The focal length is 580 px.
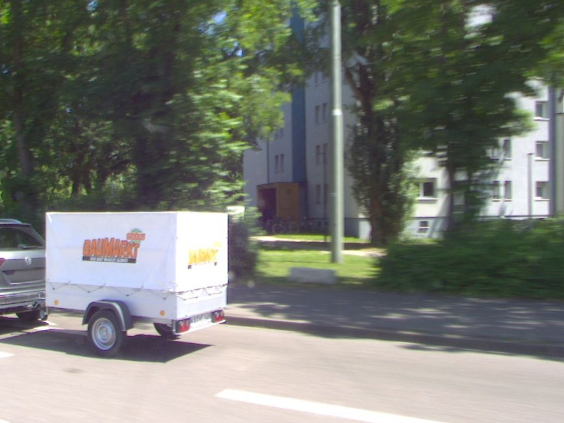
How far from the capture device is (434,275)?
11.2 meters

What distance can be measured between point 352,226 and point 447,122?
25.3 meters

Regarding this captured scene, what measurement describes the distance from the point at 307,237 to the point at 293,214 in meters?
6.76

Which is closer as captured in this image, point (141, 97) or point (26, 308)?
point (26, 308)

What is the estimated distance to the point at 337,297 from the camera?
11078 mm

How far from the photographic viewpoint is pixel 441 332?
7.97 meters

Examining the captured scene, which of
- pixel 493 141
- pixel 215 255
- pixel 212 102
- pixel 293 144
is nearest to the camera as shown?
pixel 215 255

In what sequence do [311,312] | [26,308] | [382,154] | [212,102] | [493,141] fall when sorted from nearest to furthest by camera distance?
[26,308] → [311,312] → [493,141] → [212,102] → [382,154]

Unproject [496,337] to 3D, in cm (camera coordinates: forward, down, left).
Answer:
(778, 155, -273)

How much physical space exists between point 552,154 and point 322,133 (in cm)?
1590

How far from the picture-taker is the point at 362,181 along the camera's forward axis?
27.5 m

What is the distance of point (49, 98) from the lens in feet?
56.2

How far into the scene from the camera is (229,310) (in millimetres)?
7011

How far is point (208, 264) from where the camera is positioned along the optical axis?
6.51 metres

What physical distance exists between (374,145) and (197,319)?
22.1 metres

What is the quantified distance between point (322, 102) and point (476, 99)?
29.7 metres

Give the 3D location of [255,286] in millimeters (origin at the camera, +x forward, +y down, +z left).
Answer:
(12674, 1578, 619)

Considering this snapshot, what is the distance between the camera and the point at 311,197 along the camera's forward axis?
41848 mm

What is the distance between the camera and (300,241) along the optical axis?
33.3 meters

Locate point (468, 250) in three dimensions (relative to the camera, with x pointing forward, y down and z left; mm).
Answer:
(11405, 716, -3474)

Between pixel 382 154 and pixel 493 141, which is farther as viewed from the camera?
pixel 382 154

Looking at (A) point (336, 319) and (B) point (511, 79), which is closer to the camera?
(A) point (336, 319)

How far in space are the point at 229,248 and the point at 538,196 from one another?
130 feet
